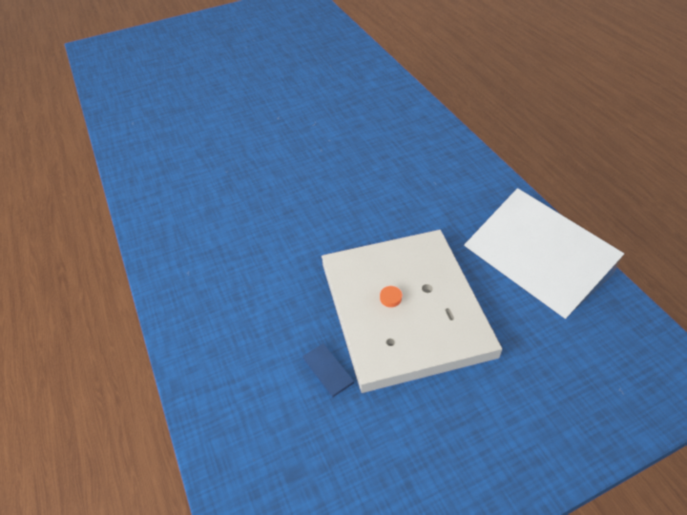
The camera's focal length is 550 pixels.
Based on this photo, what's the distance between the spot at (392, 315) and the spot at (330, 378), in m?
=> 0.10 metres.
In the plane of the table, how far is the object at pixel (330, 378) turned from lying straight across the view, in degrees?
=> 55°.
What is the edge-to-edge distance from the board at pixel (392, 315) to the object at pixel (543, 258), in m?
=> 0.03 metres.
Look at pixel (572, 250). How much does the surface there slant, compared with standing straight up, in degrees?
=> 68°.
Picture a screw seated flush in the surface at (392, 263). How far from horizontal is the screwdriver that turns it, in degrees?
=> 90°.
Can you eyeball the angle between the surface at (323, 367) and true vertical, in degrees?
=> 90°.
